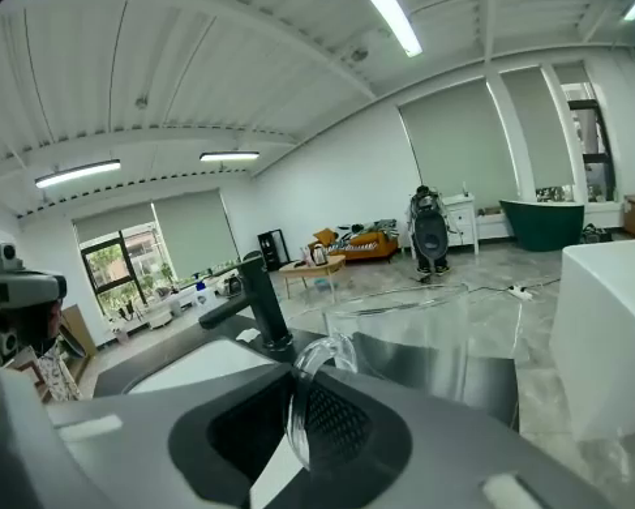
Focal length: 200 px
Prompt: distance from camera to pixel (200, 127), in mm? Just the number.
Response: 2450

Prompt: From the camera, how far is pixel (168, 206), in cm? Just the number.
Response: 378.8

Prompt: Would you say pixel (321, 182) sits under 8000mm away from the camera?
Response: yes

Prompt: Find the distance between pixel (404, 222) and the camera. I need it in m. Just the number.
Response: 3.480

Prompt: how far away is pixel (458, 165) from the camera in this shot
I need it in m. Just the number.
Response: 2.769

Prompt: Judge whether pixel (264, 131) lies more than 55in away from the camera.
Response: yes

